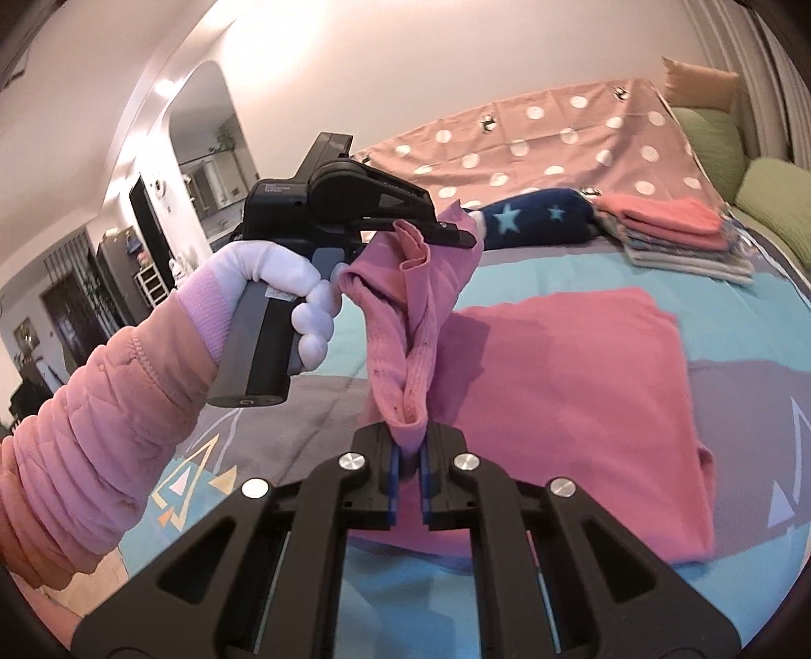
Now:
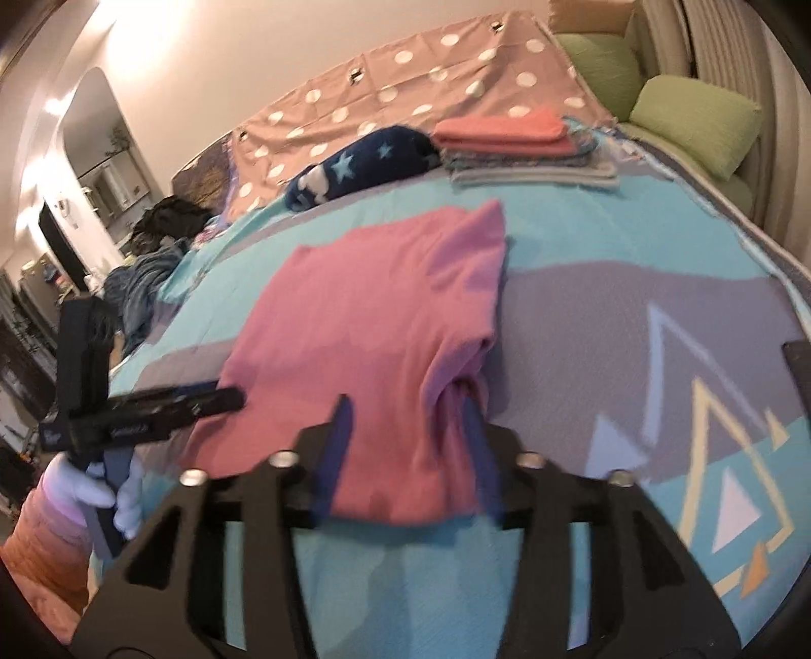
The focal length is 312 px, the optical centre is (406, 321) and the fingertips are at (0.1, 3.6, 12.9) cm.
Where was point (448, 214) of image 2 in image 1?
[639, 296]
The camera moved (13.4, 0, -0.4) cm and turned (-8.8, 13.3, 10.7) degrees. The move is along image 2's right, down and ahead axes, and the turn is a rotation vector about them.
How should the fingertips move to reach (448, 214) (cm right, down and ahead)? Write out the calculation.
Same point in image 1: (639, 296)
Lens distortion: too large to triangulate
Depth by eye: about 29.8 cm
Right of the camera: about 4.2 cm
Down from the camera: about -10.7 cm
From the fingertips = (right, down, depth) - fingertips = (4.2, -10.7, 29.8) - (0.1, 3.6, 12.9) = (4.1, -14.3, 16.9) cm
Would closing now pinch that exact spot? no
